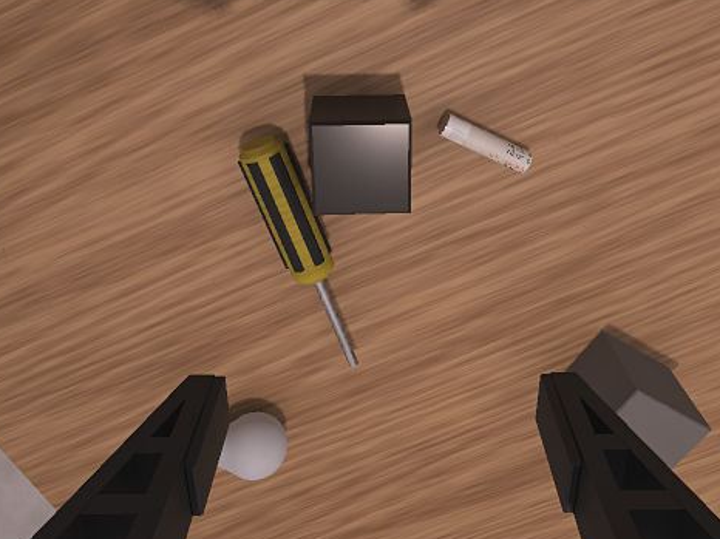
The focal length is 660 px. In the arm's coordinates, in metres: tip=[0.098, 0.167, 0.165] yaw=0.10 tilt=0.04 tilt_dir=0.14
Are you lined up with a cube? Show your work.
Cube: at (360, 155)
Where the gripper would land: (366, 141)
Offset right in the image ≈ -0.002 m
Offset up in the image ≈ -0.006 m
Image right, in the arm's axes = (cos(yaw), sin(yaw)) = (cos(0.10), sin(0.10)) = (0.995, 0.100)
Image up, in the arm's axes = (-sin(yaw), cos(yaw)) = (-0.100, 0.995)
Move = offset right * image right + offset up * image up = -0.002 * (0.995, 0.100) + (-0.006) * (-0.100, 0.995) = (-0.001, -0.006) m
New position = tip + move = (0.098, 0.167) + (-0.001, -0.006) = (0.097, 0.161) m
Distance to move = sqrt((-0.001)^2 + (-0.006)^2) = 0.006 m
Lined up (within 0.02 m)? 0.006 < 0.02, so yes
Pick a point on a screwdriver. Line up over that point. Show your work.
Screwdriver: at (292, 221)
Where the gripper would land: (366, 141)
Offset right in the image ≈ -0.033 m
Offset up in the image ≈ -0.044 m
Image right, in the arm's axes = (cos(yaw), sin(yaw)) = (cos(0.10), sin(0.10)) = (0.995, 0.100)
Image up, in the arm's axes = (-sin(yaw), cos(yaw)) = (-0.100, 0.995)
Move = offset right * image right + offset up * image up = -0.033 * (0.995, 0.100) + (-0.044) * (-0.100, 0.995) = (-0.028, -0.047) m
New position = tip + move = (0.098, 0.167) + (-0.028, -0.047) = (0.070, 0.120) m
Distance to move = sqrt((-0.028)^2 + (-0.047)^2) = 0.055 m
Lined up before moving (within 0.02 m)? 0.055 >= 0.02, so no
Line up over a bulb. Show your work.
Bulb: at (254, 447)
Where the gripper would land: (366, 141)
Offset right in the image ≈ -0.059 m
Offset up in the image ≈ -0.166 m
Image right, in the arm's axes = (cos(yaw), sin(yaw)) = (cos(0.10), sin(0.10)) = (0.995, 0.100)
Image up, in the arm's axes = (-sin(yaw), cos(yaw)) = (-0.100, 0.995)
Move = offset right * image right + offset up * image up = -0.059 * (0.995, 0.100) + (-0.166) * (-0.100, 0.995) = (-0.042, -0.171) m
New position = tip + move = (0.098, 0.167) + (-0.042, -0.171) = (0.056, -0.004) m
Distance to move = sqrt((-0.042)^2 + (-0.171)^2) = 0.176 m
Lined up before moving (within 0.02 m)? 0.176 >= 0.02, so no
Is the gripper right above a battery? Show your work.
Battery: at (485, 142)
Where the gripper would land: (366, 141)
Offset right in the image ≈ 0.054 m
Offset up in the image ≈ -0.012 m
Image right, in the arm's axes = (cos(yaw), sin(yaw)) = (cos(0.10), sin(0.10)) = (0.995, 0.100)
Image up, in the arm's axes = (-sin(yaw), cos(yaw)) = (-0.100, 0.995)
Move = offset right * image right + offset up * image up = 0.054 * (0.995, 0.100) + (-0.012) * (-0.100, 0.995) = (0.055, -0.007) m
New position = tip + move = (0.098, 0.167) + (0.055, -0.007) = (0.153, 0.160) m
Distance to move = sqrt(0.055^2 + (-0.007)^2) = 0.055 m
Lined up (within 0.02 m)? 0.055 >= 0.02, so no
